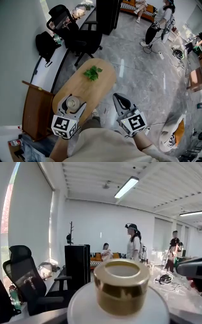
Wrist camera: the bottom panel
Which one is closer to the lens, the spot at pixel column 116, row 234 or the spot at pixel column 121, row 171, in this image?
the spot at pixel column 121, row 171

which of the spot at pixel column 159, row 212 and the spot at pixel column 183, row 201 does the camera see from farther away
the spot at pixel column 159, row 212

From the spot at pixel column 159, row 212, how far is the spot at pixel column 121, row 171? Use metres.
3.46 metres

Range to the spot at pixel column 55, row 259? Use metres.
2.89 metres

